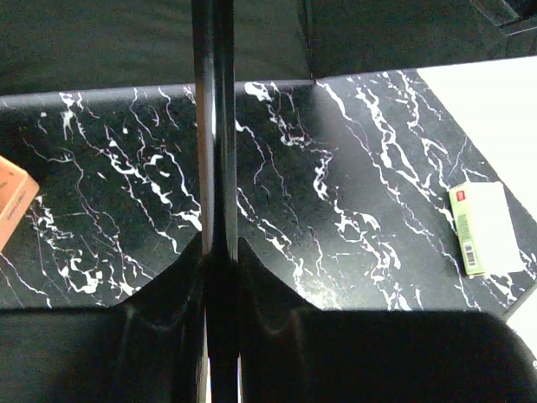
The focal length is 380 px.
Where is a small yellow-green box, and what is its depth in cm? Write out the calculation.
Pixel: (488, 243)
Edge pixels: (476, 182), (496, 273)
Span in pixels = sqrt((496 - 476)^2 + (273 - 182)^2) = 93 px
True span ≈ 11.4 cm
Distance = focal length * true span / span in pixels = 380 * 11.4 / 93 = 46.6 cm
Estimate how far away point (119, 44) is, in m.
0.40
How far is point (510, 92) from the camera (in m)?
0.49
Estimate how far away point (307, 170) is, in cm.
46.5
